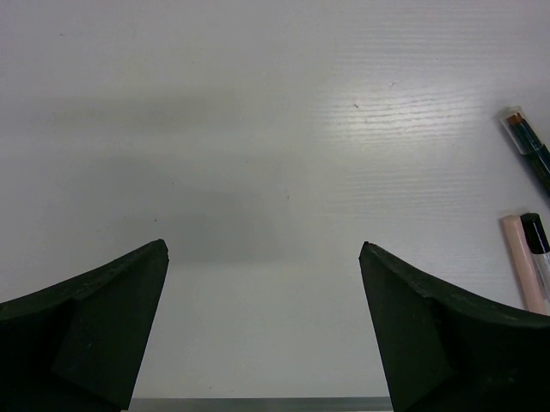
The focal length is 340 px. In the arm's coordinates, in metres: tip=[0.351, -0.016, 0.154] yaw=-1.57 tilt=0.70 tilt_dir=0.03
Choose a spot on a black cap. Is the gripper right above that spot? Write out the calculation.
Black cap: at (534, 229)
Spot straight below the gripper: (273, 198)
Error right in the picture ≈ 0.222 m
Error up in the picture ≈ -0.026 m
Picture right, in the arm's axes = (cos(yaw), sin(yaw)) = (cos(-1.57), sin(-1.57)) = (0.001, -1.000)
Picture up, in the arm's axes = (-sin(yaw), cos(yaw)) = (1.000, 0.001)
Move = error right × picture right + error up × picture up = 0.222 × (0.001, -1.000) + (-0.026) × (1.000, 0.001) = (-0.026, -0.222) m
New position = tip + move = (0.351, -0.016) + (-0.026, -0.222) = (0.325, -0.238) m
Length of the move = √((-0.026)² + (-0.222)²) = 0.224 m
Lined up (within 0.02 m)? 0.224 ≥ 0.02, so no
